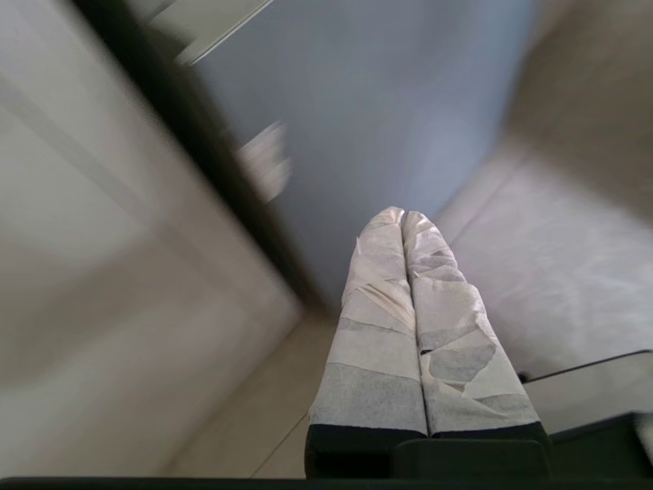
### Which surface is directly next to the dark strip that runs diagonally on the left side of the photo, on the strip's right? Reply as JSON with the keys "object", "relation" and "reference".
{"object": "blue-grey panel", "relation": "next to", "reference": "dark diagonal strip"}

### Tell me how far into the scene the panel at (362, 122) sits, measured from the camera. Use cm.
50.9

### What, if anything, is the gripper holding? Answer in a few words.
Nothing

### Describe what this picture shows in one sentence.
A closed gripper with two fingers wrapped in pale tape points toward a blurry scene with a blue-grey panel, a dark diagonal strip and pale surfaces on either side.

